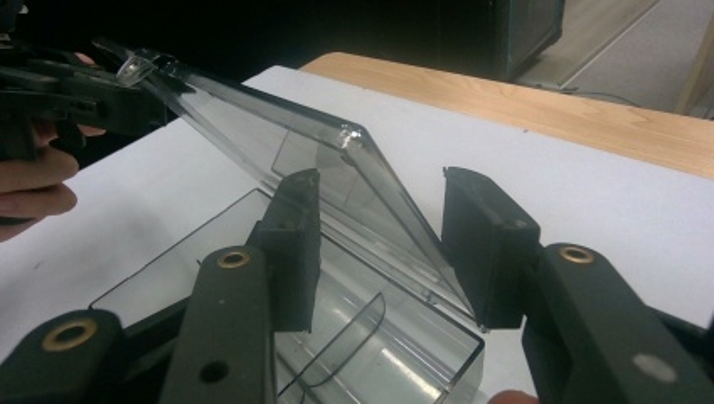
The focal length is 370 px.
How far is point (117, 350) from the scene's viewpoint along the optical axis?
2.21 inches

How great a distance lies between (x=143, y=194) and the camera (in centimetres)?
37.4

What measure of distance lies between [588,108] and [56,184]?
1.464 ft

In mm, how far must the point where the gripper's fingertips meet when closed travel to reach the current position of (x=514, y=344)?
123

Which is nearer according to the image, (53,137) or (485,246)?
(485,246)

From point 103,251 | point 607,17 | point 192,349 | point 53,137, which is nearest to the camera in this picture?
point 192,349

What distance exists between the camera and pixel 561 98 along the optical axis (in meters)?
0.369

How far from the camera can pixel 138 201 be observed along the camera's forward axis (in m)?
0.368

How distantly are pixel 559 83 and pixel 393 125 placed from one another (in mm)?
1571

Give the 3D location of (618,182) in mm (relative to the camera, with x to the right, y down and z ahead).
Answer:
(177, -13, 246)

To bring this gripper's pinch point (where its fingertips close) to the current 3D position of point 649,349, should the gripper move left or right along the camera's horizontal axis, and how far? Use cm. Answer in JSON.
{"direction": "right", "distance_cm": 3.1}

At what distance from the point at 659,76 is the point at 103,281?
193.4 centimetres

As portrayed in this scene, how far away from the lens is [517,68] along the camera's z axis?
5.365ft

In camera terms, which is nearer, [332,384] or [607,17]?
[332,384]

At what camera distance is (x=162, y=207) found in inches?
13.76

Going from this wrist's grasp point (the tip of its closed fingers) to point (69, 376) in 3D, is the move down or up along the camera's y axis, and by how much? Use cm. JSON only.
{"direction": "down", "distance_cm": 1.7}

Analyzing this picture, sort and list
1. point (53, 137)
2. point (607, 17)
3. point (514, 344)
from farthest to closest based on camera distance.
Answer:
point (607, 17), point (53, 137), point (514, 344)

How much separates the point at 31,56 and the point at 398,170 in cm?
25.3

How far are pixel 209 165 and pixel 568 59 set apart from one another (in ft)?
6.174

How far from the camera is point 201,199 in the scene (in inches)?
13.55

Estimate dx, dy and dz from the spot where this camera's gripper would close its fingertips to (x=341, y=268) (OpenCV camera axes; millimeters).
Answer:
(-19, 36, 118)

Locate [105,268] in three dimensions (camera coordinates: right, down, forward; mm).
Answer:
(-209, 56, 303)

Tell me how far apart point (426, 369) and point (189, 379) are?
16.5 cm

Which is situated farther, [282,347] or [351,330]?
[282,347]

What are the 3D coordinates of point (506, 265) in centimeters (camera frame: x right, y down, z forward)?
(3.2, 1.3, 7.7)

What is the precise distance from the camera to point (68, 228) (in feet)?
1.185

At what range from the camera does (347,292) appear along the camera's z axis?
0.230m
